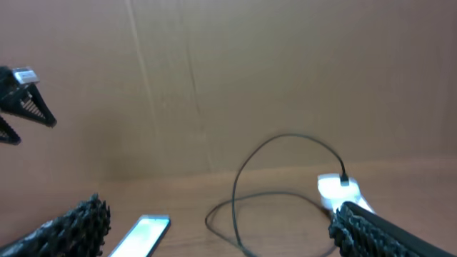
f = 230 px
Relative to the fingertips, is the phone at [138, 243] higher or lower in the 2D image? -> lower
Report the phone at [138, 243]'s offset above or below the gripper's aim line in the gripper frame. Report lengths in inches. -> down 12.3 inches
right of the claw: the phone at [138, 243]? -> nope
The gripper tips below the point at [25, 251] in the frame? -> nope
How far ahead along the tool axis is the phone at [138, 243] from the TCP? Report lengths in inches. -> 9.2 inches
